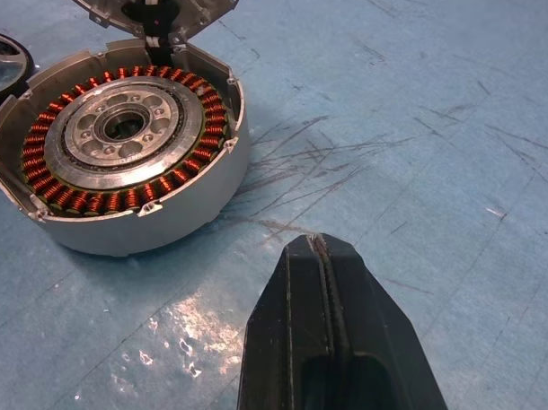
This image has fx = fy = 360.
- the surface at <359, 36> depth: 208 millimeters
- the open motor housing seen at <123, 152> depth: 130 millimeters
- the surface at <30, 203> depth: 123 millimeters
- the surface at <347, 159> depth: 159 millimeters
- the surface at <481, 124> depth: 168 millimeters
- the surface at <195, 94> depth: 145 millimeters
